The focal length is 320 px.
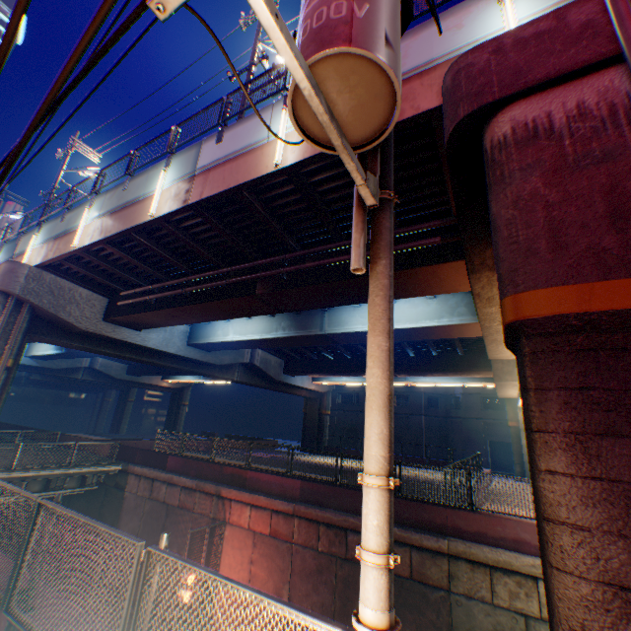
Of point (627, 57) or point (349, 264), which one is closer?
point (627, 57)

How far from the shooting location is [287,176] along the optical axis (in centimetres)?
802

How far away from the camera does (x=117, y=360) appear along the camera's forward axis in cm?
4231

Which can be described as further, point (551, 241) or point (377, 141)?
point (551, 241)

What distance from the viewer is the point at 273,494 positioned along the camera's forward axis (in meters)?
14.3

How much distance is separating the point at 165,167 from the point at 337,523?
14573 mm

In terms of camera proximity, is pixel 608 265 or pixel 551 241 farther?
pixel 551 241

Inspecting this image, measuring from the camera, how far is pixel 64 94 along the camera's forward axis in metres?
2.40

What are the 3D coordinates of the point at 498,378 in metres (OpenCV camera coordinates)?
(11.63, 3.98, 20.06)

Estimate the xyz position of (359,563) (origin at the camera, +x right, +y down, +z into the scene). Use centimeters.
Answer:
(162, 913, 1162)

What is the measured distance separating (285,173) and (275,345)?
13.0 metres

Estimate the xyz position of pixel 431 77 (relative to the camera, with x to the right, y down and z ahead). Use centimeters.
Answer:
(231, -475, 629)

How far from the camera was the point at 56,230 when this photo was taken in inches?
574

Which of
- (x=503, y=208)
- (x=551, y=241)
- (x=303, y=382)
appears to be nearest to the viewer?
(x=551, y=241)

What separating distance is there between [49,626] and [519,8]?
11.6 meters

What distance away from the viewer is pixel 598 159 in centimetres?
363

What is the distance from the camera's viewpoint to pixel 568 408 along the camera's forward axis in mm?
3111

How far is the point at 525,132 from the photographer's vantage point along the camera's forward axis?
4164 mm

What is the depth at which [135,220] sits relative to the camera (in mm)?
10875

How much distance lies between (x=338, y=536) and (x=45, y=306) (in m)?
16.4

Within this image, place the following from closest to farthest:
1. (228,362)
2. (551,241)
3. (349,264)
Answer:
(551,241)
(349,264)
(228,362)

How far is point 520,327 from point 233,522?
15.8m

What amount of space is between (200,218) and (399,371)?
63.3 ft
